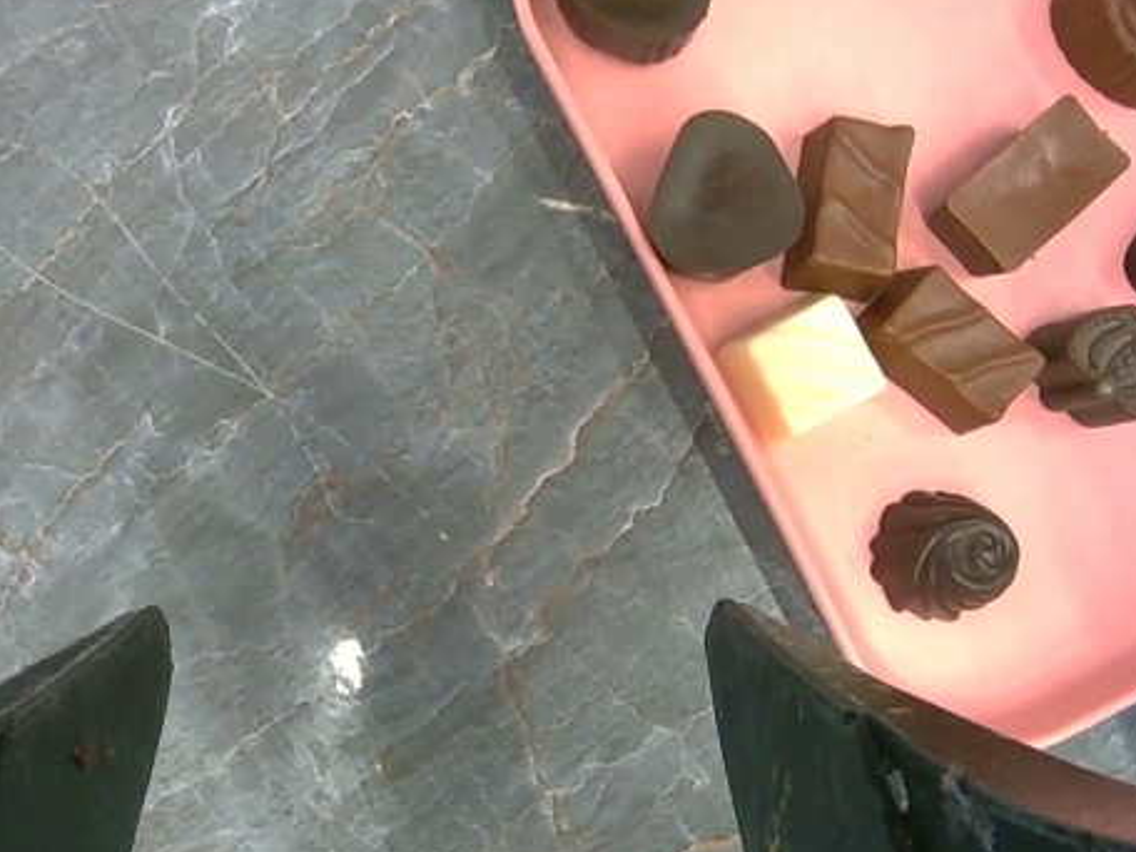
Is the chocolate @ (1062,163)'s width under 2 in?
(A) No (B) Yes
=> B
Distance from the pink tray @ (918,26) to the chocolate @ (1062,163)? Answer in inches.
=> 2 in.
depth from camera for the pink tray @ (918,26)
(A) 9 in (B) 17 in
=> A
